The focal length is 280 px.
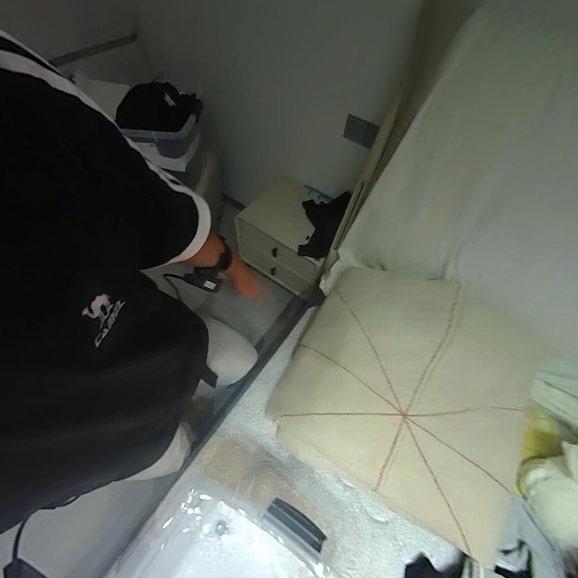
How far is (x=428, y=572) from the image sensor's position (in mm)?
698

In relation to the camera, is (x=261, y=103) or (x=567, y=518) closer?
(x=567, y=518)

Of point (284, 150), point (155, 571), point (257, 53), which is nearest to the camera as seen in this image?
point (155, 571)

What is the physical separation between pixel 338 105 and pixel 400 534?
1.337 meters

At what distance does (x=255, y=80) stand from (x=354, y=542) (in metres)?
1.513

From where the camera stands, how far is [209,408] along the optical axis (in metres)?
1.310

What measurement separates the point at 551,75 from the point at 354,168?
0.698 meters

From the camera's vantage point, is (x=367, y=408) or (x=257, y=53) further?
(x=257, y=53)

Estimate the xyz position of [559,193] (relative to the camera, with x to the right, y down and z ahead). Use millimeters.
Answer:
(639, -224, 666)

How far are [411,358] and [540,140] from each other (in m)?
0.604

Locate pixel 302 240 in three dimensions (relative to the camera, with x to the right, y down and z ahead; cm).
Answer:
(6.0, -21.4, 124.7)

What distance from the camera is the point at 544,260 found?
2.399ft

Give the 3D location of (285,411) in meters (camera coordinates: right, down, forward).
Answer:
(-0.010, 0.340, 0.780)

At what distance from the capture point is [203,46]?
41.76 inches

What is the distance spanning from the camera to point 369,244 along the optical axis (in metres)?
1.037

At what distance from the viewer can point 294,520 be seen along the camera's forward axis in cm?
52.3

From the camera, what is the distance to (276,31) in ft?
2.670

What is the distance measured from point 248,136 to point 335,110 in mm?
498

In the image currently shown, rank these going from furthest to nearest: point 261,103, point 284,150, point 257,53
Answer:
point 284,150, point 261,103, point 257,53

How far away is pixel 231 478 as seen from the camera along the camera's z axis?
30.46 inches

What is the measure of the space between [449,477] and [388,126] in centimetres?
107.8

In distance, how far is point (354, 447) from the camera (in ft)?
2.324

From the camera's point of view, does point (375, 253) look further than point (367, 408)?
Yes
